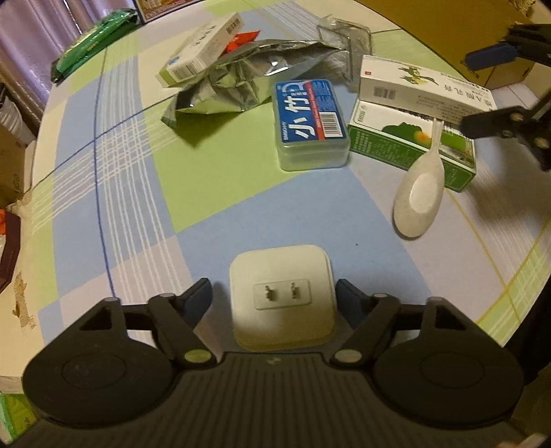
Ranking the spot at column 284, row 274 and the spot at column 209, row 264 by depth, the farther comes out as the spot at column 209, row 264.
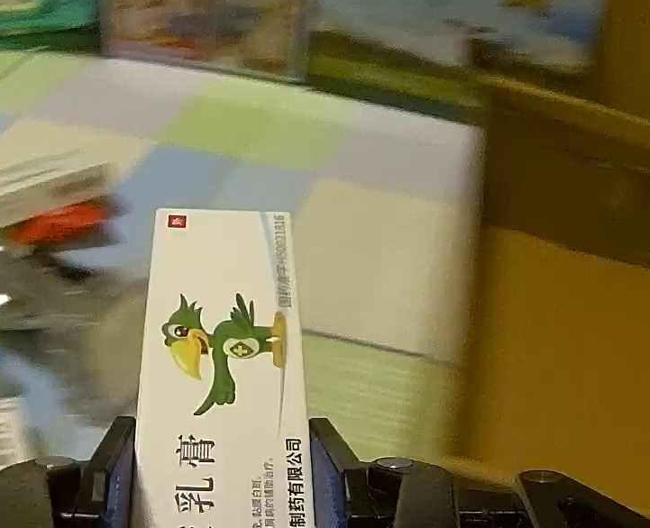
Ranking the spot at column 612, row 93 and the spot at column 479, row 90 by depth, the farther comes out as the spot at column 612, row 93.
